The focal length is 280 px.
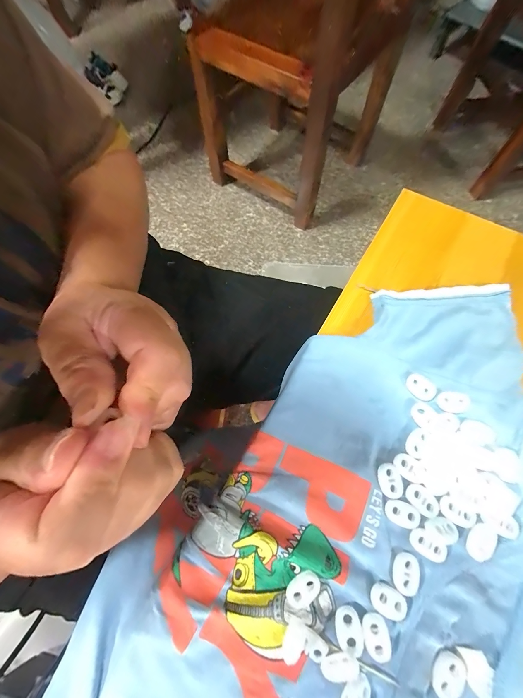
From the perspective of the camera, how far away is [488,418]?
0.206 metres

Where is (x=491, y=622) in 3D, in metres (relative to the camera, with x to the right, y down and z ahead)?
(0.141, 0.168, 0.170)

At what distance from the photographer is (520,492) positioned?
0.623ft

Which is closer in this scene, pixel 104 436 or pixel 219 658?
pixel 104 436

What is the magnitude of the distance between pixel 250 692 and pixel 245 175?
121.1 cm

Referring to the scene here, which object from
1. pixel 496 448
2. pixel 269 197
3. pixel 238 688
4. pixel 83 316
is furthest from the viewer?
pixel 269 197

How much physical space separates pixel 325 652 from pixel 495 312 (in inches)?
10.79

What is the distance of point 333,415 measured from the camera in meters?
0.214

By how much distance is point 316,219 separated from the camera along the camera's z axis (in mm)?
1005

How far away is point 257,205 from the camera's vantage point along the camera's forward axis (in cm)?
101.2

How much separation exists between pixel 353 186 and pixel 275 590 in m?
1.192

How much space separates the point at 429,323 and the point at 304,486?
0.557ft

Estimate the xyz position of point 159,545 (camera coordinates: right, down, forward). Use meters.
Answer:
(-0.081, 0.155, 0.218)

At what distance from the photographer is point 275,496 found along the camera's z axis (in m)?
0.195

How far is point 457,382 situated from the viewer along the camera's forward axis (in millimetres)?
216

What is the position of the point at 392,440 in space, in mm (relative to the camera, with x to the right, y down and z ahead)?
(97, 68, 206)

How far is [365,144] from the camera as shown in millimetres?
1062

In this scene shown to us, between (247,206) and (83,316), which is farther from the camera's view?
(247,206)

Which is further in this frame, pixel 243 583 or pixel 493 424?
pixel 493 424

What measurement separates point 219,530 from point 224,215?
1.025 m

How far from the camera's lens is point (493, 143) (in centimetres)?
96.8

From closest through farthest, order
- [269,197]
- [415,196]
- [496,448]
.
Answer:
[496,448], [415,196], [269,197]

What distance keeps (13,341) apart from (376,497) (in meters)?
0.255
